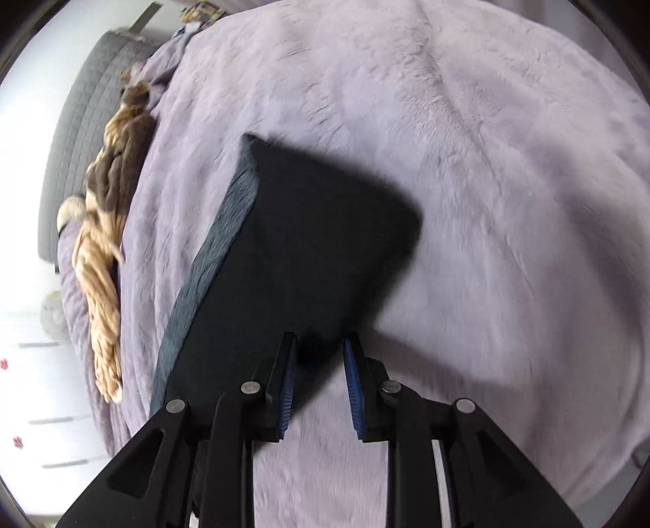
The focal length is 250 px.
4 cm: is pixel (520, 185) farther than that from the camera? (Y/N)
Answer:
Y.
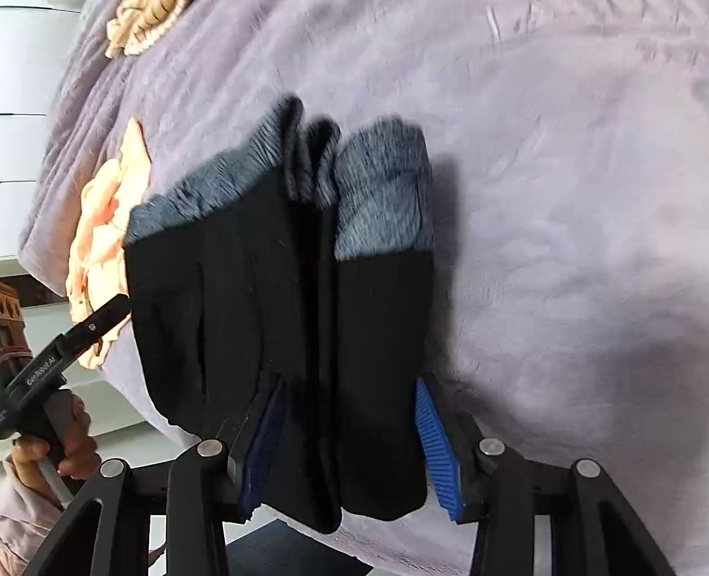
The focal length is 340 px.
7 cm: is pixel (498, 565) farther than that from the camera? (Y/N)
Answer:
N.
